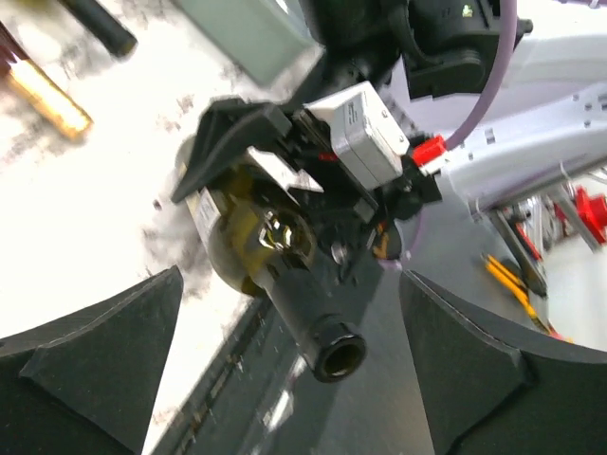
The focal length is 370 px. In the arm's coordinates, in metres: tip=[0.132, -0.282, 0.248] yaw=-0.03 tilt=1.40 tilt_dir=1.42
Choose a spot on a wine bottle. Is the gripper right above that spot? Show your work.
Wine bottle: pixel (22, 75)
Where the gripper would land: (139, 356)
Offset right in the picture ≈ -0.146 m
Offset up in the picture ≈ 0.204 m
Picture right, in the arm's axes = (cos(yaw), sin(yaw)) = (cos(-0.03), sin(-0.03)) = (1.000, -0.030)
Picture up, in the arm's axes = (-sin(yaw), cos(yaw)) = (0.030, 1.000)
Move = offset right * picture right + offset up * picture up = -0.146 * (1.000, -0.030) + 0.204 * (0.030, 1.000) = (-0.140, 0.208) m
Target = tip + move = (0.132, -0.282) + (-0.140, 0.208) = (-0.008, -0.074) m
Length of the move = sqrt((-0.140)^2 + 0.208^2) = 0.251 m
Lined up (within 0.02 m)? 0.251 >= 0.02, so no
